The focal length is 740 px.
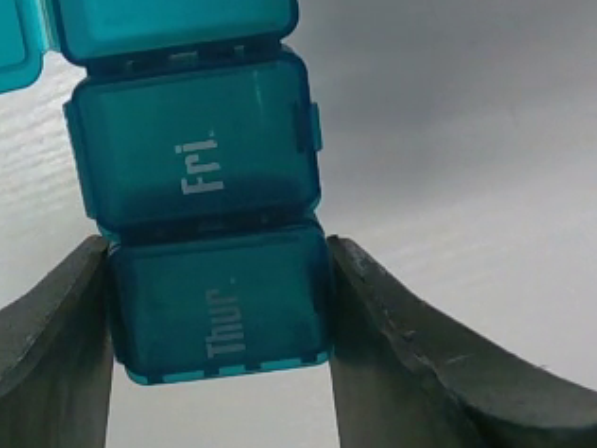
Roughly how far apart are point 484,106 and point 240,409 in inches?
4.18

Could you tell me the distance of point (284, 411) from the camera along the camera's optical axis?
21.0 cm

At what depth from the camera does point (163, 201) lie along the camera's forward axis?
0.408 feet

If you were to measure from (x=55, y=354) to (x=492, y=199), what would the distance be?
0.116 m

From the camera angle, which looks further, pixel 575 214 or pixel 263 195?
pixel 575 214

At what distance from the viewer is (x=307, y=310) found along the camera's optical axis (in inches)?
5.24

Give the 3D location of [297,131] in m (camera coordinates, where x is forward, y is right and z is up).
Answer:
(0.122, 0.000, 0.015)

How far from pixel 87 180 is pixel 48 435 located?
0.158ft

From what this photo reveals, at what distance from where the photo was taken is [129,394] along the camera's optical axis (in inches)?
8.17

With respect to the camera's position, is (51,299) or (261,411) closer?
(51,299)

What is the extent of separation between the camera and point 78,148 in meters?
0.120

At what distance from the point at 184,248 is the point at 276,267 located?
0.054ft

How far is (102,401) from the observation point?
0.123 meters

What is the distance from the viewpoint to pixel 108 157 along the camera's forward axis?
0.394 feet

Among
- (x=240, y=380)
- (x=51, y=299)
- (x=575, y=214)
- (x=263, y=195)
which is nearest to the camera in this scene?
(x=51, y=299)

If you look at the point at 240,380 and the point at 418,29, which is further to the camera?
the point at 240,380

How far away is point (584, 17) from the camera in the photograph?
15.5cm

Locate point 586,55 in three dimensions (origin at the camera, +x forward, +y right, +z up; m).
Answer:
(0.159, 0.060, 0.036)

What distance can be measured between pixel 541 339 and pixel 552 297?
0.043 ft

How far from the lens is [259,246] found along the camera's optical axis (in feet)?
0.419

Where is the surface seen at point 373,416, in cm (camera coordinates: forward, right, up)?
(10.3, 1.0, -2.6)

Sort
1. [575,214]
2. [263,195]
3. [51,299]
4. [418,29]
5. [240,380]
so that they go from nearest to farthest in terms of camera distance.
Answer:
[51,299] < [263,195] < [418,29] < [575,214] < [240,380]
